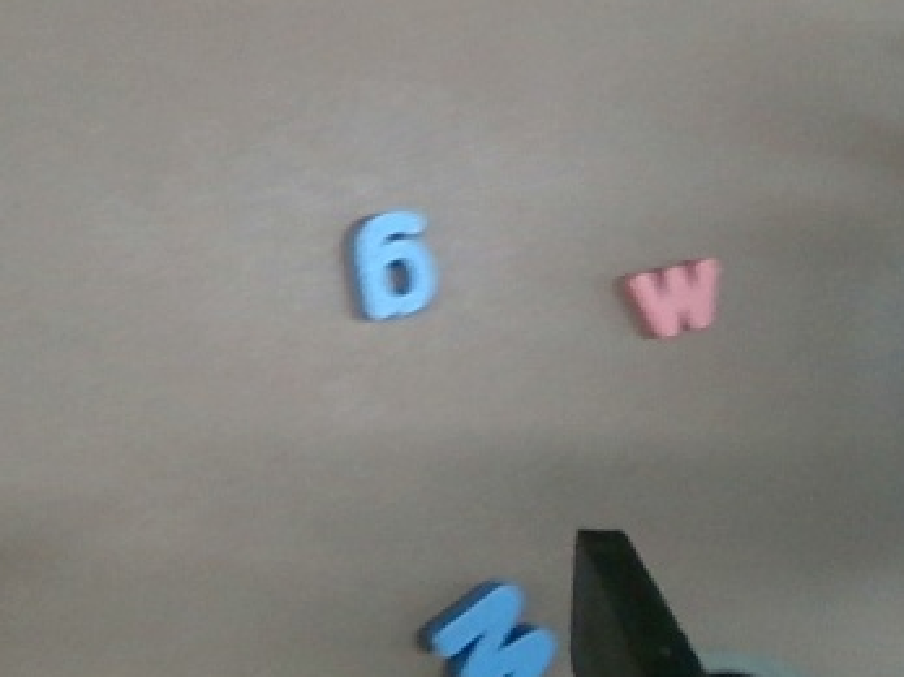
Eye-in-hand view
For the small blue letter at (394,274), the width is 2.6 cm.
